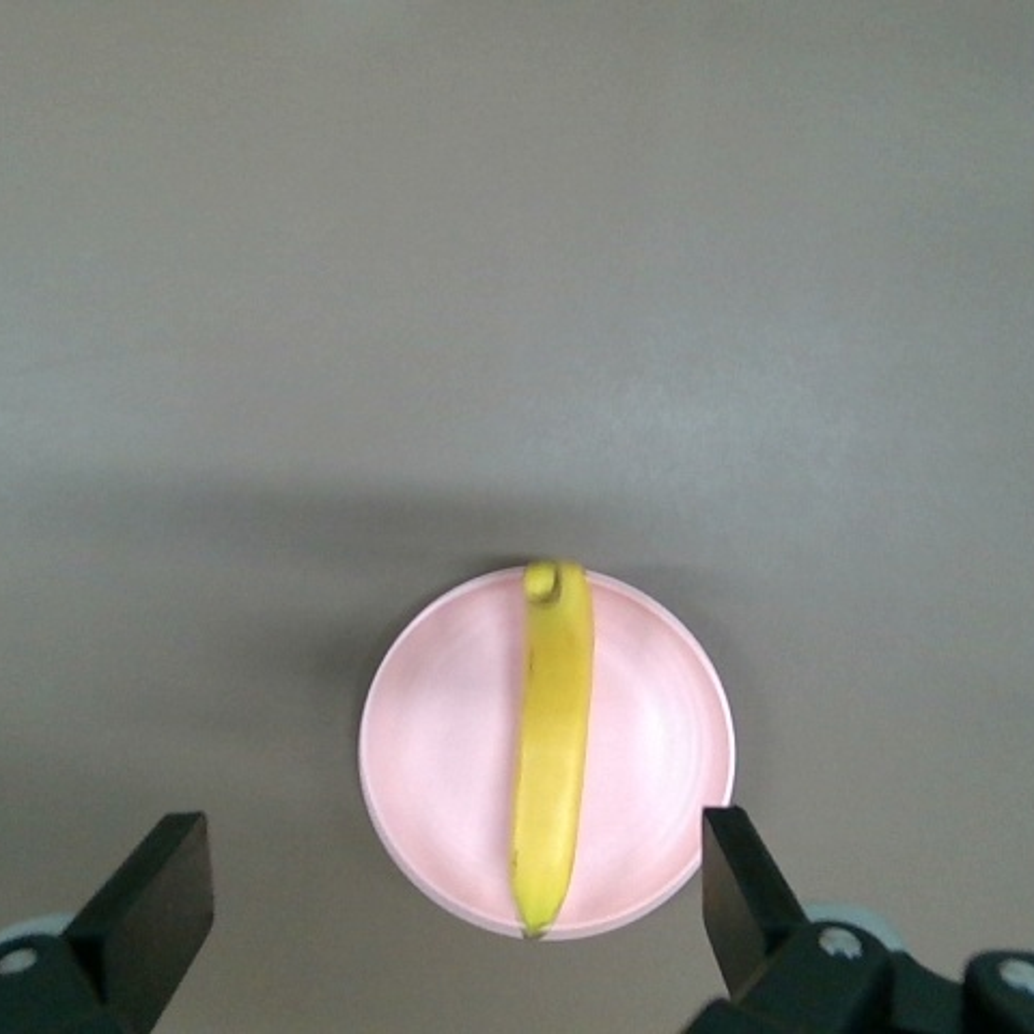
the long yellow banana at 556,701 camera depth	402 millimetres.
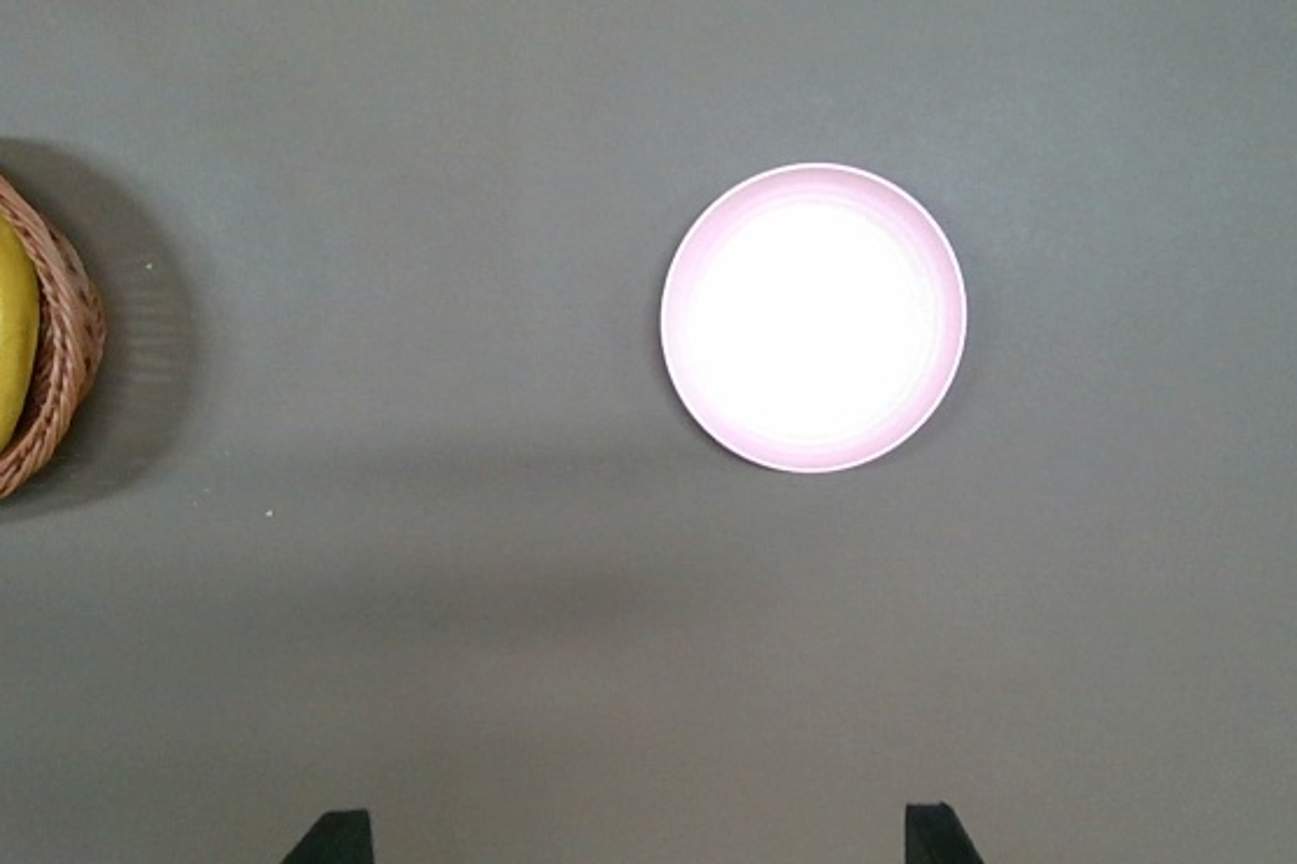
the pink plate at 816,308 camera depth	589 millimetres.
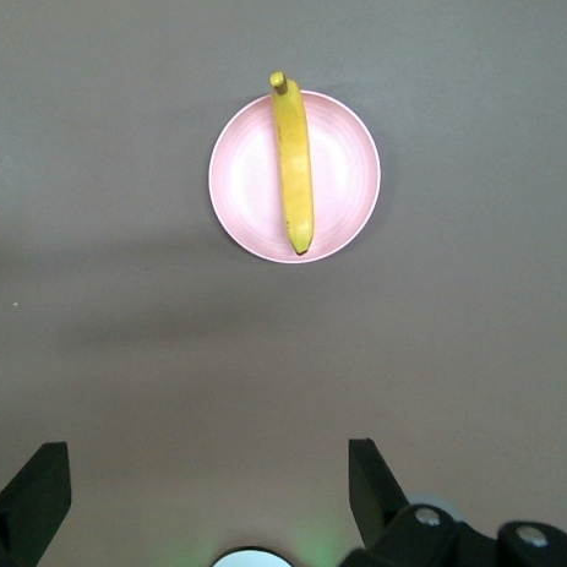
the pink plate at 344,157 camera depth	544 millimetres.
